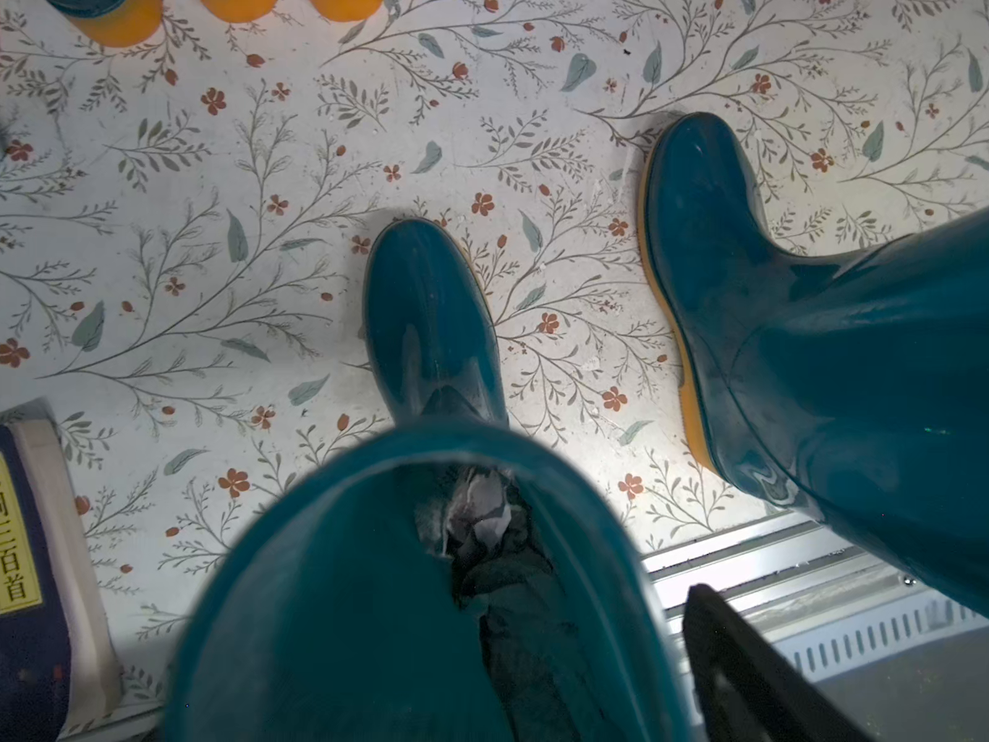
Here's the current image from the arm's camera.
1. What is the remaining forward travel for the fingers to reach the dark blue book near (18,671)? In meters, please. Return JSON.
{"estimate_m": 0.09}
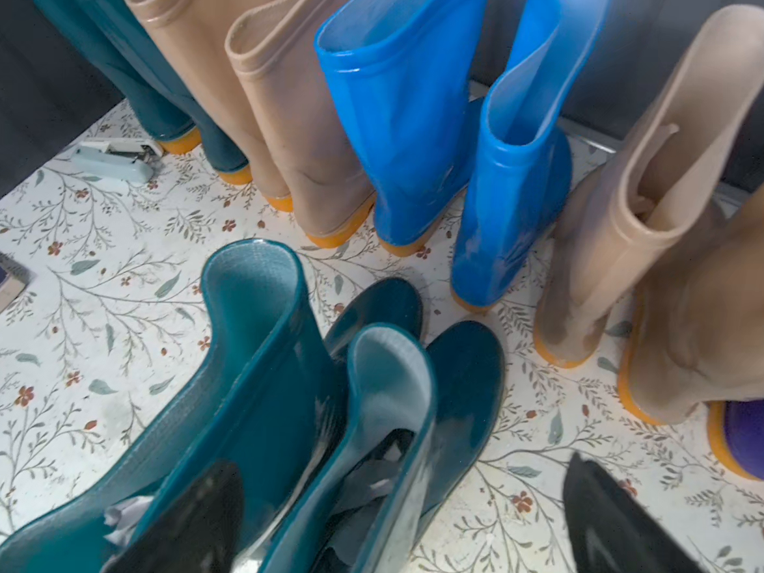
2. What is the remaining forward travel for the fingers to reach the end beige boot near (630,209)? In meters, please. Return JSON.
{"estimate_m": 0.14}
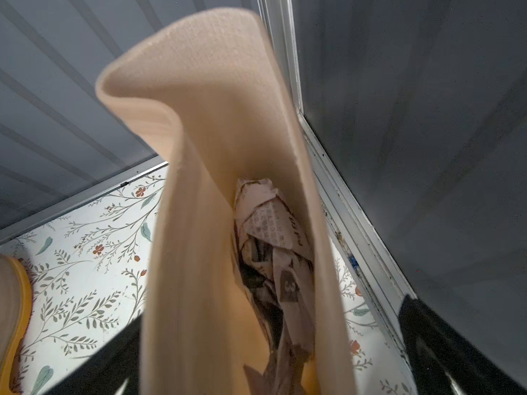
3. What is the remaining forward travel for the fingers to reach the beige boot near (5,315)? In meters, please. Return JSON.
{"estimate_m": 0.13}
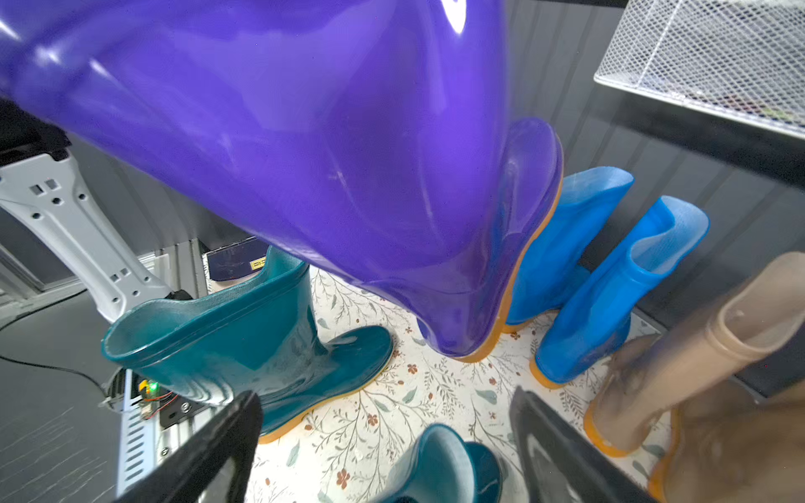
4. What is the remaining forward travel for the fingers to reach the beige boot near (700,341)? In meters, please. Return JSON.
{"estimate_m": 0.12}
